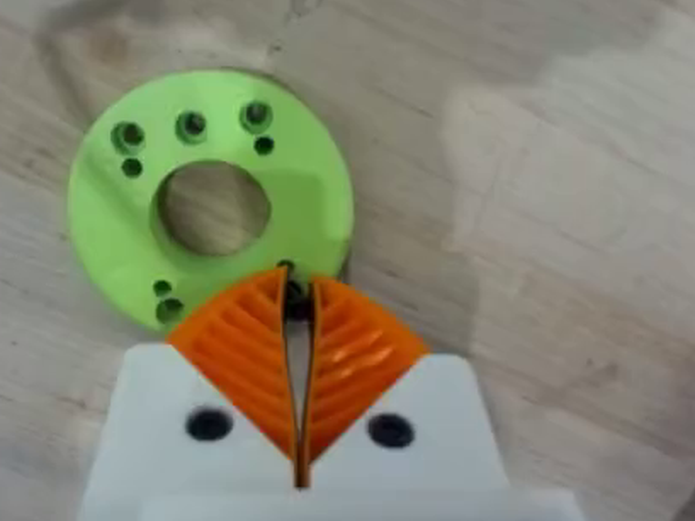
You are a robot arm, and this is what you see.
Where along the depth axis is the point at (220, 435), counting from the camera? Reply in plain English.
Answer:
Depth: 0.14 metres.
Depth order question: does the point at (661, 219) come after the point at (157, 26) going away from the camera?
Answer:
Yes
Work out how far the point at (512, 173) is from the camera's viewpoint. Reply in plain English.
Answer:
0.22 metres from the camera.
